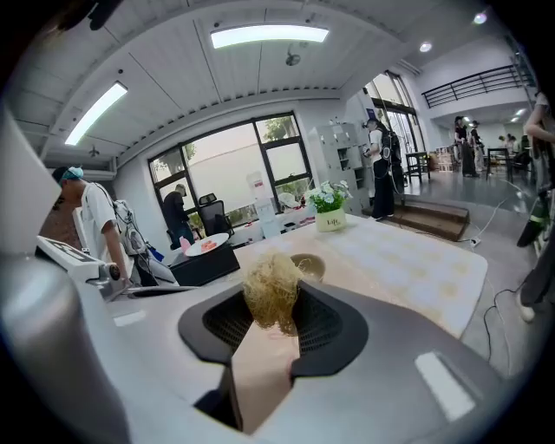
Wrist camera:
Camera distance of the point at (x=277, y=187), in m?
I'd say 2.751 m.
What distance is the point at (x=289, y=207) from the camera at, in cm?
Maybe 266.4 cm.
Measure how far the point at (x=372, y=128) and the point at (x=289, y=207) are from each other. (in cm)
Looks like 199.4 cm.
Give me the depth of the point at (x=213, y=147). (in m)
Close to 2.385 m.
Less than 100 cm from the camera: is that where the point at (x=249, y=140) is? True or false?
false
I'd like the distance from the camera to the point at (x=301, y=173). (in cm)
277.2 cm.
